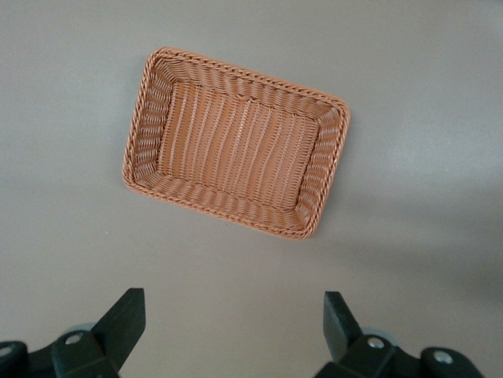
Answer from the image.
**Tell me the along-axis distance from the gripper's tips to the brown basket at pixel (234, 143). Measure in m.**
0.405 metres

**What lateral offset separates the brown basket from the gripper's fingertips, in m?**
left by 0.026 metres

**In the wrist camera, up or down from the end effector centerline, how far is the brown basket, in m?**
up by 0.116 metres

